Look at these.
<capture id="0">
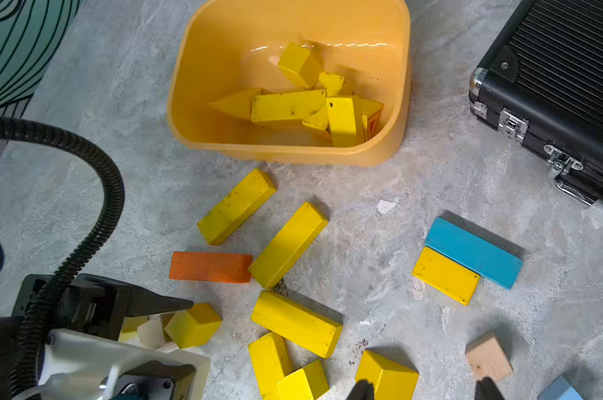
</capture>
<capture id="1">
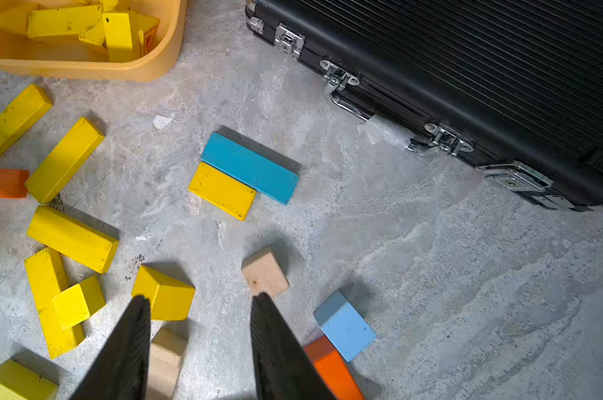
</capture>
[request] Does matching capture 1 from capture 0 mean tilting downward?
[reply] Yes.
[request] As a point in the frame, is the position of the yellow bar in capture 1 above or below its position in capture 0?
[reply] Above.
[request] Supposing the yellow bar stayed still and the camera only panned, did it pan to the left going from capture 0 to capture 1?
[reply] No.
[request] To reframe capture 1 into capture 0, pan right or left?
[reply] Left.
